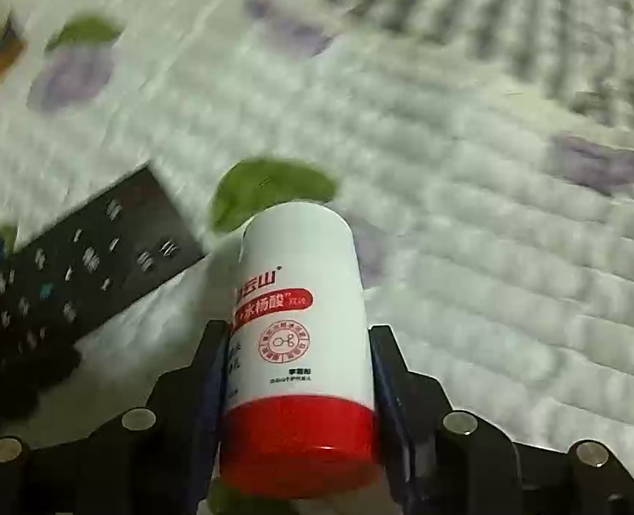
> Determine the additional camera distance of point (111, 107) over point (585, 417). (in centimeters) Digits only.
6.1
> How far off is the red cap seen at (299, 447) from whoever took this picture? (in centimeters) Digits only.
8.1
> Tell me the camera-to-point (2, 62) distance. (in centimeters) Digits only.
19.1
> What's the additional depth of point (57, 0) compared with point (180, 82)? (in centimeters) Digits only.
3.3
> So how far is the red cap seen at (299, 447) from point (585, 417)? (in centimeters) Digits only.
8.9
